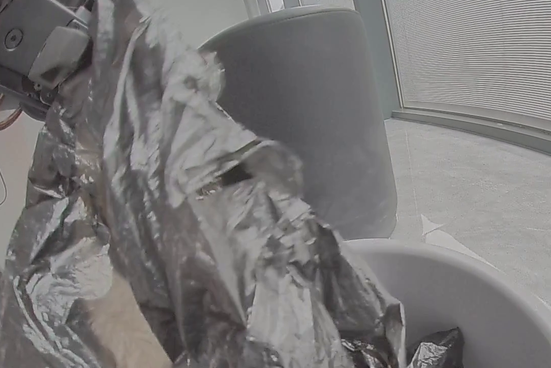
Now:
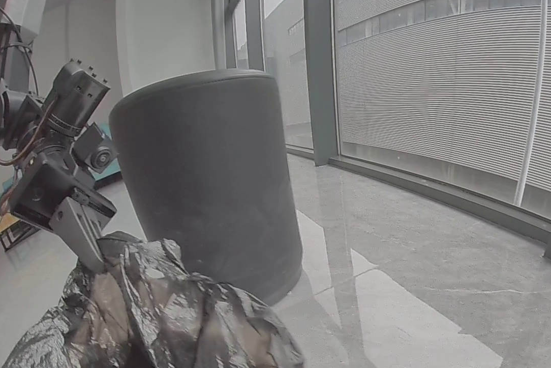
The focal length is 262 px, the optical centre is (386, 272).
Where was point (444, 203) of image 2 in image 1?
[524, 147]
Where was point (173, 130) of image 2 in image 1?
[264, 68]
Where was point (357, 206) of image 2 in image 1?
[434, 153]
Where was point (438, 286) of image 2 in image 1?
[542, 226]
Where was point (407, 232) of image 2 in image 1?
[496, 175]
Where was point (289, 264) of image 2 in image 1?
[389, 209]
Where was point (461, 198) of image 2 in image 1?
[544, 140]
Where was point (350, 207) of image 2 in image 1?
[428, 154]
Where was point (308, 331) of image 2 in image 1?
hidden
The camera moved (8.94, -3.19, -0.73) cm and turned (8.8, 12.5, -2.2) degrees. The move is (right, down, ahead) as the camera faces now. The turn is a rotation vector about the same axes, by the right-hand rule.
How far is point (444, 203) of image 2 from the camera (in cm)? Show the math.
Same point in image 1: (524, 147)
Lens distortion: too large to triangulate
Depth ≈ 92.4 cm
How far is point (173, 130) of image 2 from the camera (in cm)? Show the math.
Same point in image 1: (264, 68)
Lens distortion: too large to triangulate
Depth ≈ 27.3 cm
